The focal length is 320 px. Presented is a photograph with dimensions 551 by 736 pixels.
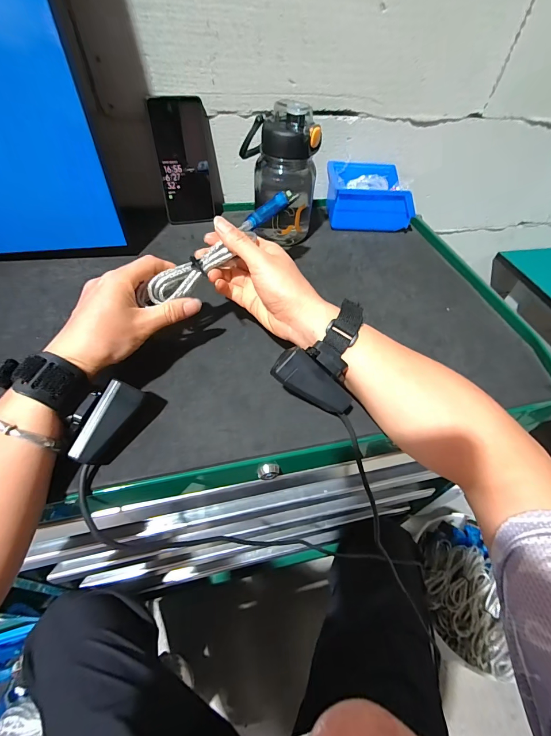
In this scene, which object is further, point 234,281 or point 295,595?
point 295,595

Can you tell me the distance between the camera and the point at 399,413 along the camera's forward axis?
27.6 cm

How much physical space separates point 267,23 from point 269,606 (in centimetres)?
125.0

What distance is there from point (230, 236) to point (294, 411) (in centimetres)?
17.4

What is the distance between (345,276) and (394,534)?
0.489 metres

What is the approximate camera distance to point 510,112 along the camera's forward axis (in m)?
0.561

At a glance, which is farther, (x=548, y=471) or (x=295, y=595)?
(x=295, y=595)

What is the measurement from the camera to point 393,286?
46.5 cm

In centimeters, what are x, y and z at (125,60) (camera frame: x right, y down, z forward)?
(-19.0, -38.9, 41.1)

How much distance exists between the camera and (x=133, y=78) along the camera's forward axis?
0.424 meters

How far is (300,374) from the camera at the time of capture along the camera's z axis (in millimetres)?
273

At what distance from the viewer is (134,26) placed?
39.3cm

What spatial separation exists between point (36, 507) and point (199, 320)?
23.9 centimetres

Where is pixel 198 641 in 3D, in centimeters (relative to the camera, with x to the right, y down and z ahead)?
(-21.0, 74.7, 88.7)

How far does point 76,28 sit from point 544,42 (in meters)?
0.660

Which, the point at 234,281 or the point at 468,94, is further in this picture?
the point at 468,94

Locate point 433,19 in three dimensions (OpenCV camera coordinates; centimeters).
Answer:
(21.8, -48.1, 44.9)

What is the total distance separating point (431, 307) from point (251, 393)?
27.8cm

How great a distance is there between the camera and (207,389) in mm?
328

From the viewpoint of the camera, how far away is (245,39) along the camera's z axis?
41.8 centimetres

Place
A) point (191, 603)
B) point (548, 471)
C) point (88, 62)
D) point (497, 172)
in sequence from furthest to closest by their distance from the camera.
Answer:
point (191, 603)
point (497, 172)
point (88, 62)
point (548, 471)

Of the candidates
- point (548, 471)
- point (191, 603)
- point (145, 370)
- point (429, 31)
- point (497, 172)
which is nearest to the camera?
point (548, 471)

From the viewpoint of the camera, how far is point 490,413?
0.261m
